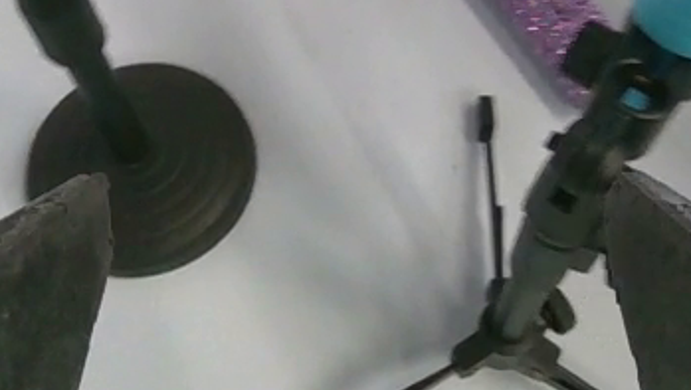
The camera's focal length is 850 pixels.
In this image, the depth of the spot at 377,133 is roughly 0.43 meters.
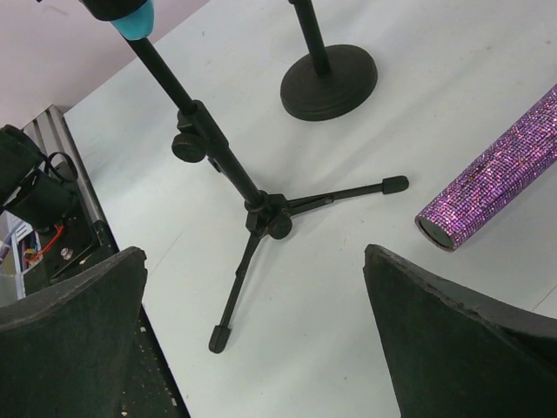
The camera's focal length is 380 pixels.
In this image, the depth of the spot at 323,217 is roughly 0.34 meters.
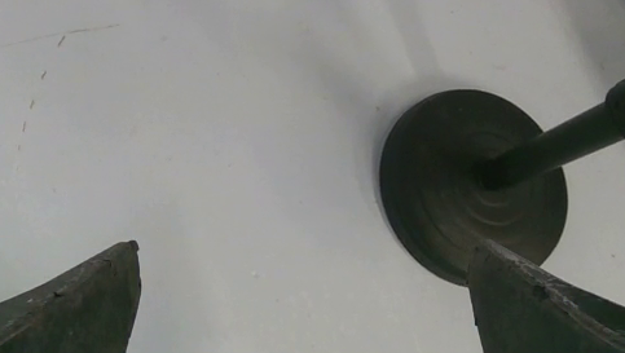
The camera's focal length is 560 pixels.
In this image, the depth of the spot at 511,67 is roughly 0.34 meters.
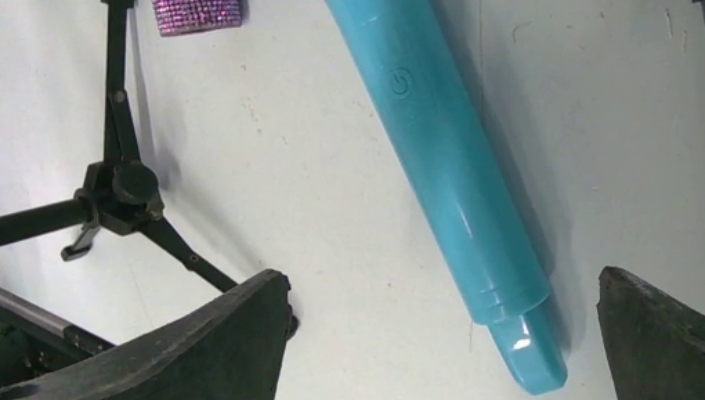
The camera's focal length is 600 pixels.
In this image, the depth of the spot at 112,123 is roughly 0.35 meters.
